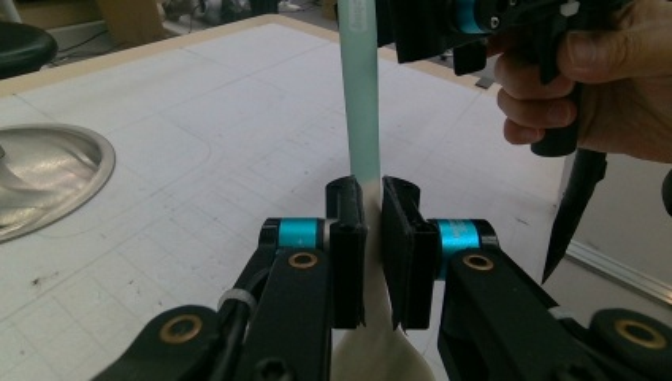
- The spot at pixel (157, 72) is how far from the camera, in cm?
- 41.8 centimetres.
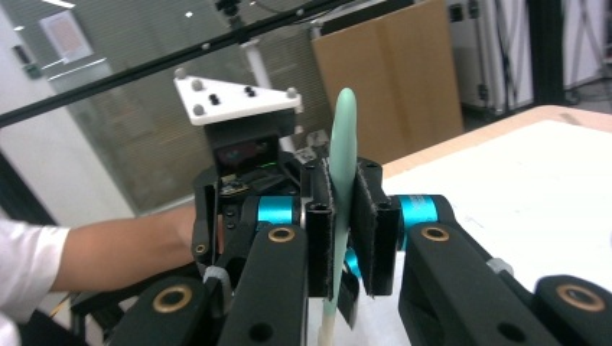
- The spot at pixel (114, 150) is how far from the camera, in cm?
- 214.7 centimetres.
